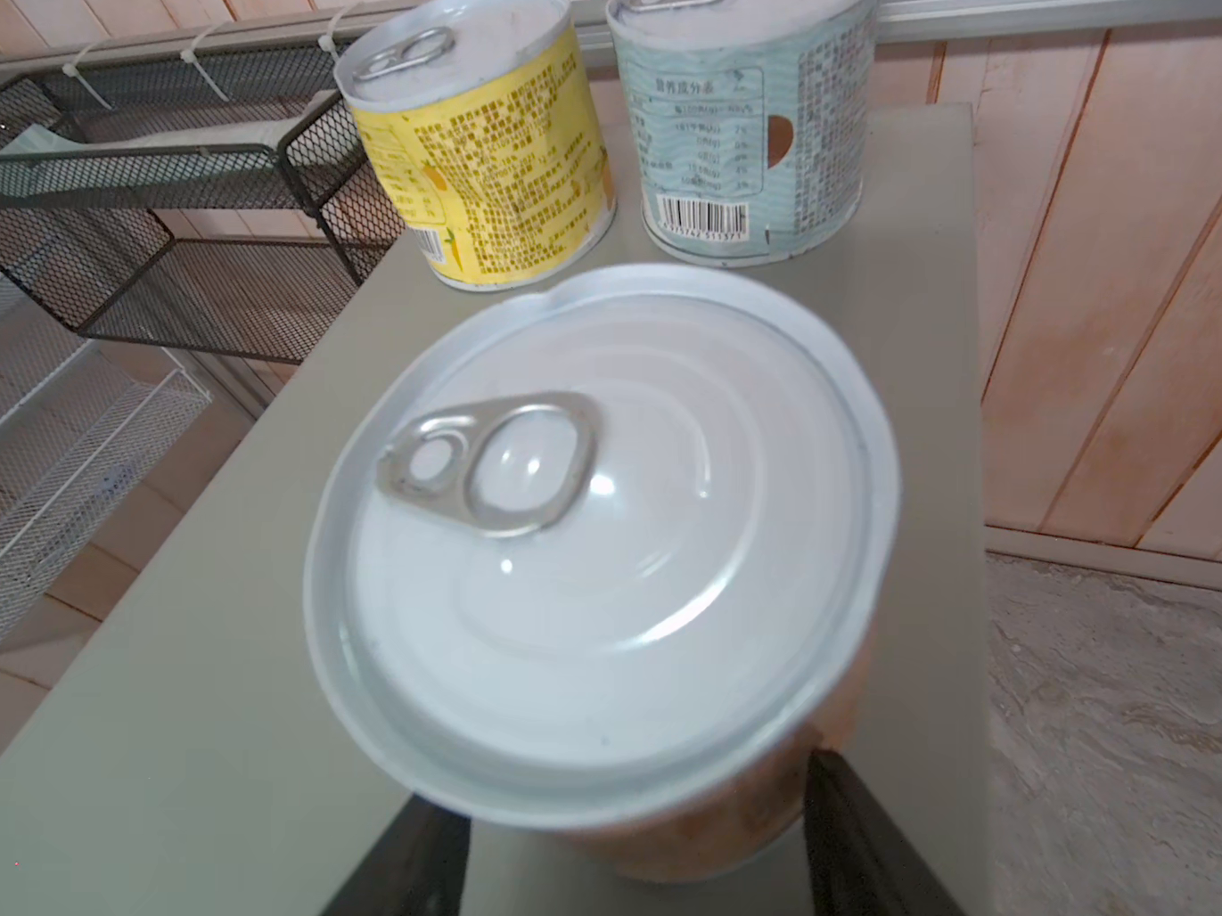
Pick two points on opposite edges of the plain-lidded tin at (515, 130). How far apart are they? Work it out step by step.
Real size ≈ 7.2 cm
Edges: (374, 168), (594, 109)
Apparent size = √((594 - 374)² + (168 - 109)²) = 228 px
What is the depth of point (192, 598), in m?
0.159
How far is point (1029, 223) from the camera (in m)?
0.332
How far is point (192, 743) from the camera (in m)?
0.135
